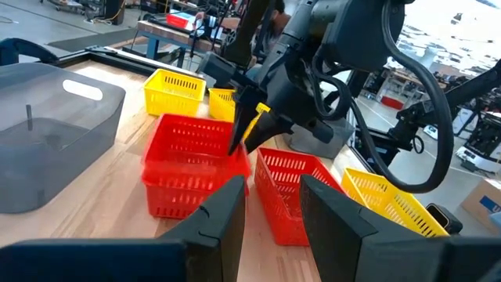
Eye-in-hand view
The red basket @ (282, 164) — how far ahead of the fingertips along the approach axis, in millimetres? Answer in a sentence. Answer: In the gripper's forward direction, the gap from the tips to the red basket @ (282, 164) measures 284 millimetres.
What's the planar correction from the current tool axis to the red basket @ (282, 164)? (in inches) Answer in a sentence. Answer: To center the red basket @ (282, 164) on the tool axis, the gripper moves 1.5 inches right and 4.7 inches down.
